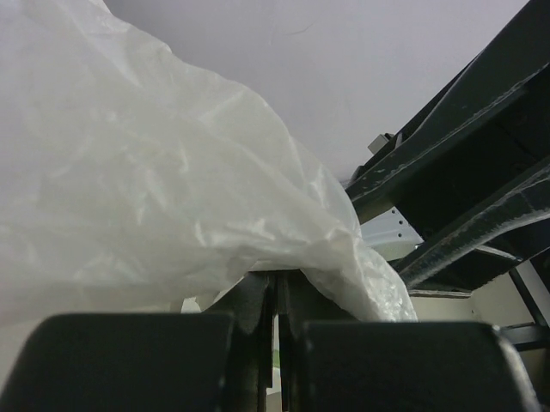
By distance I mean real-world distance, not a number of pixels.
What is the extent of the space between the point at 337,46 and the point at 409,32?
0.405 feet

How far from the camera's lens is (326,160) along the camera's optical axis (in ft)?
2.588

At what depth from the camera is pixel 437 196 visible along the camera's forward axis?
0.143 m

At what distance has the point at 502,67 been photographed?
0.343ft

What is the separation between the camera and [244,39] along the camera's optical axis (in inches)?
21.92

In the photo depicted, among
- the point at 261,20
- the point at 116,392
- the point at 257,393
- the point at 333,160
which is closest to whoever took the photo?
the point at 116,392

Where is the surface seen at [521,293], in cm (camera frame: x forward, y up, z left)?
(347.0, -90.6, -251.8)

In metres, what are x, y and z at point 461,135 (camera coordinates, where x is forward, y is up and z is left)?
(0.105, 0.023, -0.057)

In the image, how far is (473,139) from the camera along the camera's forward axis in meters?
0.132

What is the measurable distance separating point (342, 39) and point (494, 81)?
1.732 feet

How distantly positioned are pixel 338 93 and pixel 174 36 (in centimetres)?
30.8

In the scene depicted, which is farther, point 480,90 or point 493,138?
point 493,138

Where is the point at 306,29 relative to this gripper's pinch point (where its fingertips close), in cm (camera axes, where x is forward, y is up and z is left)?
(40.3, 31.2, -4.6)

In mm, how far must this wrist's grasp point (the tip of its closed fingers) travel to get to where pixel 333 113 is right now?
589

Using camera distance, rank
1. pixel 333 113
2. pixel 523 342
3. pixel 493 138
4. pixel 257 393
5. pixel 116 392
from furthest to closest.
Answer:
1. pixel 523 342
2. pixel 333 113
3. pixel 493 138
4. pixel 257 393
5. pixel 116 392

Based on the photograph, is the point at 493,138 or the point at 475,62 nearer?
the point at 475,62

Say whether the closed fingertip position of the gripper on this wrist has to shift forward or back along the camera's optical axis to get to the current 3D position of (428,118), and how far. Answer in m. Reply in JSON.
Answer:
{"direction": "back", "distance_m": 0.048}

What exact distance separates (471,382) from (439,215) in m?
0.126

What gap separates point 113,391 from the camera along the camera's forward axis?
2.9 centimetres

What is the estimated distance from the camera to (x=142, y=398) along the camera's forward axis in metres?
0.029

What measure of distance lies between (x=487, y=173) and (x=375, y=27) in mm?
519

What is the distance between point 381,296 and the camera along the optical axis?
0.083m

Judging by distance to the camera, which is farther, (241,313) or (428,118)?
(428,118)

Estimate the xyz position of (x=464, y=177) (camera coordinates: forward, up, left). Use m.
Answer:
(0.136, 0.012, -0.075)

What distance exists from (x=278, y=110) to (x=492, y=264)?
588mm

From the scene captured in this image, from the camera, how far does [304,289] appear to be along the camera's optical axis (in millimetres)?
94

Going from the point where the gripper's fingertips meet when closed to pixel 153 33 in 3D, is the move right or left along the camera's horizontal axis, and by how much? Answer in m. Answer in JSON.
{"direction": "left", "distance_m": 0.202}
